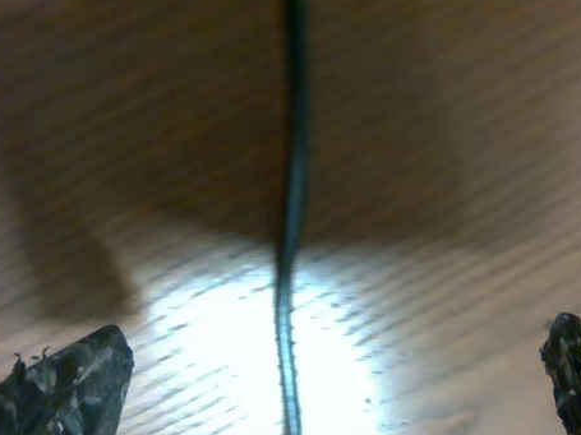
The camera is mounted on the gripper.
1. Can you tell me whether the spot at <445, 29> or the spot at <554, 288> is closer to the camera?
the spot at <445, 29>
2. quick q: the spot at <566, 23> under 200 mm from the cam?
yes
3. What's the range from the camera to the spot at <397, 305>?
approx. 120 mm
